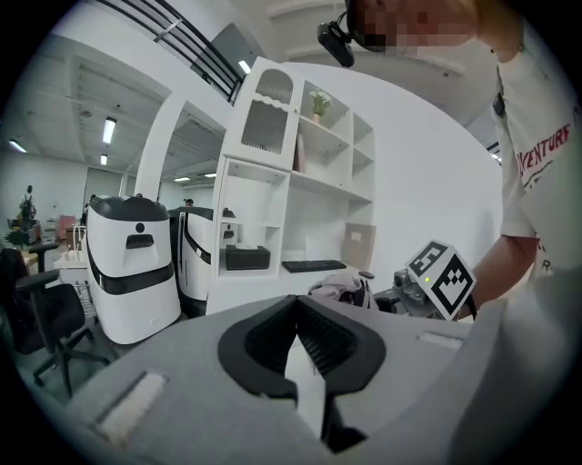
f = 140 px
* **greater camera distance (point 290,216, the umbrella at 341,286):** Point 290,216
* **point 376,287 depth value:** 24.9 inches
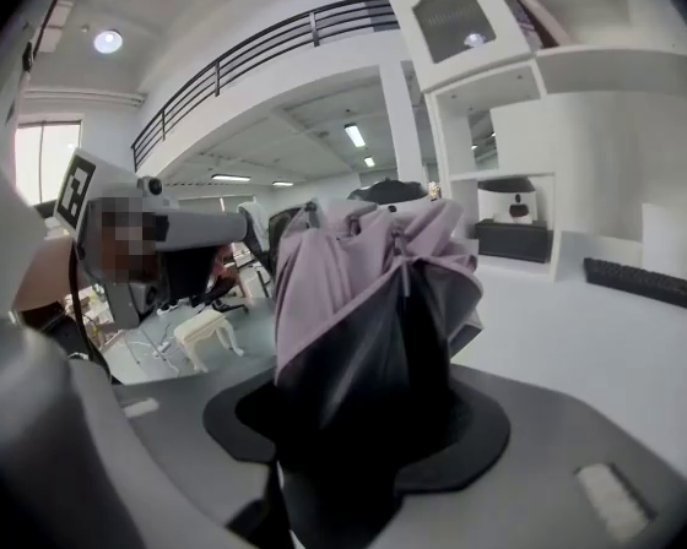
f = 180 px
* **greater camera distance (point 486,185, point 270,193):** Point 270,193
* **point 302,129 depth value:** 99.9 inches
